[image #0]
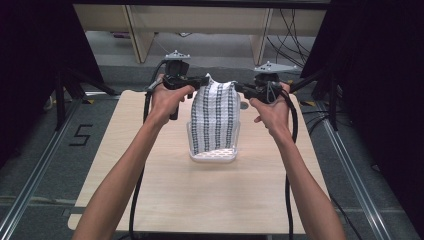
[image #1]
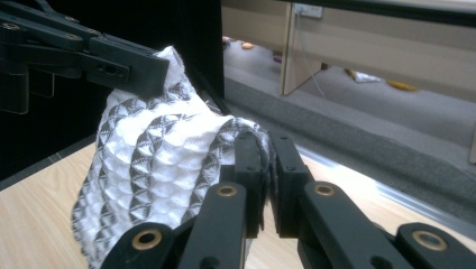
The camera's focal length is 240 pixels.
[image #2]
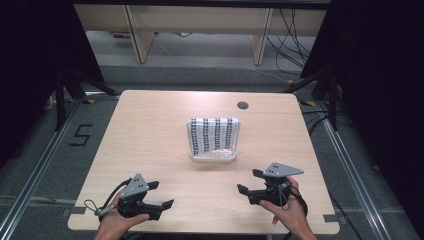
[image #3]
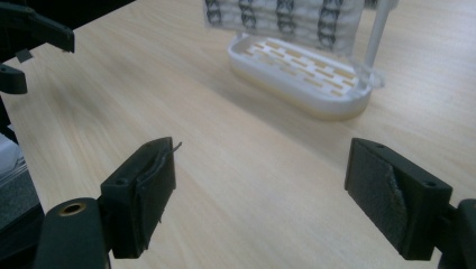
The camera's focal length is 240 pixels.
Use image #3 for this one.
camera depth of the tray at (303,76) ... 0.8 feet.
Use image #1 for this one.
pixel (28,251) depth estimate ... 1.2 feet.
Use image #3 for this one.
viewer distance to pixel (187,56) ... 1.1 feet.
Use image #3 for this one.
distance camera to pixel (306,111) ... 0.8 feet.
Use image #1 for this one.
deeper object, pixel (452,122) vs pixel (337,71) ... Pixel (337,71).
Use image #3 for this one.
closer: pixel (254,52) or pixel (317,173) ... Pixel (317,173).
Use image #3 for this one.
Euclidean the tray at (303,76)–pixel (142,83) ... 0.6 feet.
